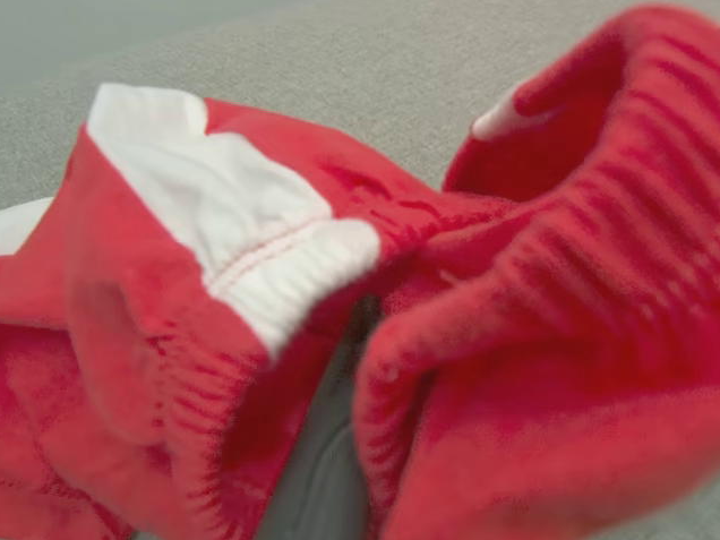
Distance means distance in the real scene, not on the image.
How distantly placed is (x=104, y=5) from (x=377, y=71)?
1.383ft

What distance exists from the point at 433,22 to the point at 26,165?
0.706 feet

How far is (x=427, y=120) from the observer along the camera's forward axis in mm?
234

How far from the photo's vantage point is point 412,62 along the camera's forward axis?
273 mm

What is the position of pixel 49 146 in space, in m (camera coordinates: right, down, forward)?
(-0.132, -0.052, 0.243)

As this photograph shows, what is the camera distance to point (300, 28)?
315 mm

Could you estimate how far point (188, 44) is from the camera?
314 mm

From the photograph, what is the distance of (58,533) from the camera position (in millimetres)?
130

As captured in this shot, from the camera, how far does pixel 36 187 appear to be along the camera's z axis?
22.0 cm

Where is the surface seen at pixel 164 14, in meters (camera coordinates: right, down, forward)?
(-0.205, -0.270, 0.600)

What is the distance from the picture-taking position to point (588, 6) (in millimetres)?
319

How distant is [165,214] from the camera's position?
95 mm

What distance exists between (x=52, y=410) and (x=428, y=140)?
0.532 feet

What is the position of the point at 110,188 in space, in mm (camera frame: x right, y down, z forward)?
(-44, -15, 102)

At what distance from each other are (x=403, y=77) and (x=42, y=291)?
0.631ft

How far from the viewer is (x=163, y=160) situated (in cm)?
10.3
